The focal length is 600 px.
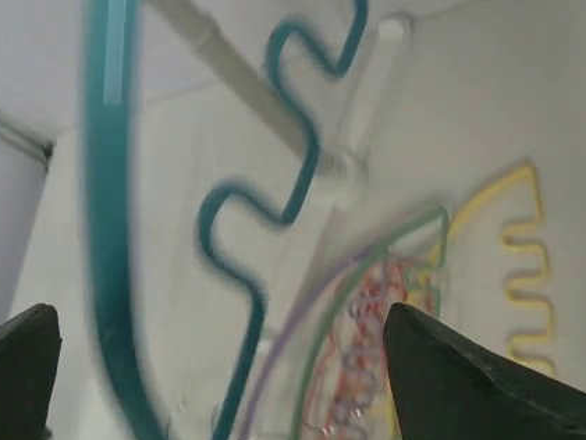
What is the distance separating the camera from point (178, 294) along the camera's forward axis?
0.679 metres

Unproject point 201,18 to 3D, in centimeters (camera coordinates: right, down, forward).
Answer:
(-6.5, -14.0, 42.0)

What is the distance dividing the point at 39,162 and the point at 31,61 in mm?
258

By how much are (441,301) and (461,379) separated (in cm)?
42.9

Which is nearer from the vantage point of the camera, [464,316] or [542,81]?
[464,316]

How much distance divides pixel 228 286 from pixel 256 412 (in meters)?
0.142

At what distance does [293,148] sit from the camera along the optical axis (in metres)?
0.568

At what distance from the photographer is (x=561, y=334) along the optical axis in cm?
46.5

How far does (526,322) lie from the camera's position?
480 millimetres

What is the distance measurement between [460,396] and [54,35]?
0.759m

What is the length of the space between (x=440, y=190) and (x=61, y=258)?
537 mm

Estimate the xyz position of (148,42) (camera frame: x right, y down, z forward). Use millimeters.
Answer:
(-181, -220, 739)

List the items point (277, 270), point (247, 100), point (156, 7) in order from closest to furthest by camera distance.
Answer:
point (156, 7) → point (247, 100) → point (277, 270)

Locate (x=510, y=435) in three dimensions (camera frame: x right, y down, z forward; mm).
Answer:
(30, 30, 87)

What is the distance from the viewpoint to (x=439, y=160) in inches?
22.70

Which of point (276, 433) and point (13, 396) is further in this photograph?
point (276, 433)

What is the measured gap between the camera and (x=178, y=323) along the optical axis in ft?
2.168

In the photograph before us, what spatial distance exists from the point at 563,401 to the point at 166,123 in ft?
2.535

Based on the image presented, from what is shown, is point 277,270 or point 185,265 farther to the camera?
point 185,265

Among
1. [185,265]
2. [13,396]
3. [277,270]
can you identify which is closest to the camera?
[13,396]

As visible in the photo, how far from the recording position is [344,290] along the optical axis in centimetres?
57.2

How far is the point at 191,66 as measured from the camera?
773mm

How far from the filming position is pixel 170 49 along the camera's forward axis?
2.449ft
